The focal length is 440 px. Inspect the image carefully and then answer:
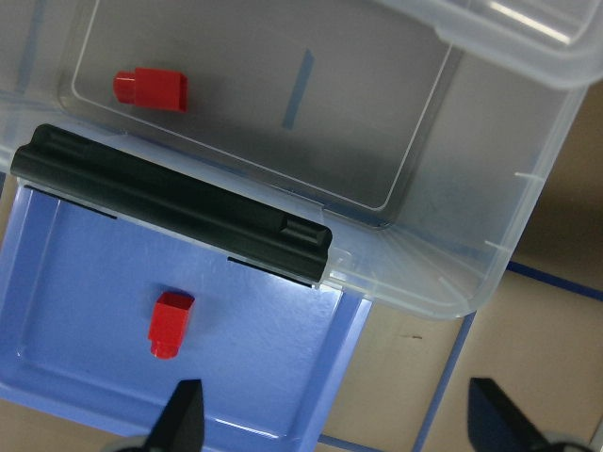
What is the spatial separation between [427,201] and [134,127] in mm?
274

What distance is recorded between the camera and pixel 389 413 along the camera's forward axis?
46.3 centimetres

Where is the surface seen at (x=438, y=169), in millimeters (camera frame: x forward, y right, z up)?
(387, 118, 50)

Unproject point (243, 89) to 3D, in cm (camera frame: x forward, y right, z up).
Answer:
(39.9, -5.7, 12.4)

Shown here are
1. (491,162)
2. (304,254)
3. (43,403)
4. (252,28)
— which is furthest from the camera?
(43,403)

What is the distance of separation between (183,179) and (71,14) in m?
0.248

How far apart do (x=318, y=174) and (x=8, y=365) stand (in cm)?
35.6

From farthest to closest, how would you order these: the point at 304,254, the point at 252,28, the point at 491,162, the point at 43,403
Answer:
the point at 43,403, the point at 252,28, the point at 491,162, the point at 304,254

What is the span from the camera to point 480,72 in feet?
1.215

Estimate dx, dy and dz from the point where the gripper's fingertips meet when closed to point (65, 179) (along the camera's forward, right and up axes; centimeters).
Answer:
(7.6, -14.2, 8.4)

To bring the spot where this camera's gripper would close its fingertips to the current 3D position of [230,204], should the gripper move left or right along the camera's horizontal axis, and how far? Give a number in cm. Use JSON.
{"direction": "left", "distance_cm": 5.5}

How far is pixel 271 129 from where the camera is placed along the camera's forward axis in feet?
1.334

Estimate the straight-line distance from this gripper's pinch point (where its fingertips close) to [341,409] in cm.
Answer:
32.8

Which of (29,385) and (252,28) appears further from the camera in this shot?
(29,385)

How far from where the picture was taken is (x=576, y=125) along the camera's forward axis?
1.390ft

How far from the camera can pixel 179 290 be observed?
1.408 ft

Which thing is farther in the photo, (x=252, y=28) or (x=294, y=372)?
(x=294, y=372)

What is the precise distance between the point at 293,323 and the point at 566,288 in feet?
0.935

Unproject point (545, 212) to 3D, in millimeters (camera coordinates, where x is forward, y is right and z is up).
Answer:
(436, 240, 13)

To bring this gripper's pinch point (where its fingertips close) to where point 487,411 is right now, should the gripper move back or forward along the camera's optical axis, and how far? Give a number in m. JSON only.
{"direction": "back", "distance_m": 0.031}

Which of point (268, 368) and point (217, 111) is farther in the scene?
point (268, 368)

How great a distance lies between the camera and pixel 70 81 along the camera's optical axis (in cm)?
39.0

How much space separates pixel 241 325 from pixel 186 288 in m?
0.066

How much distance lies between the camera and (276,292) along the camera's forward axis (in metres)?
0.435

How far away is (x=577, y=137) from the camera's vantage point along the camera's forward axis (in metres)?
0.426

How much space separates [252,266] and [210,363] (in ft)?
0.732

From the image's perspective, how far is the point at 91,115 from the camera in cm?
39.5
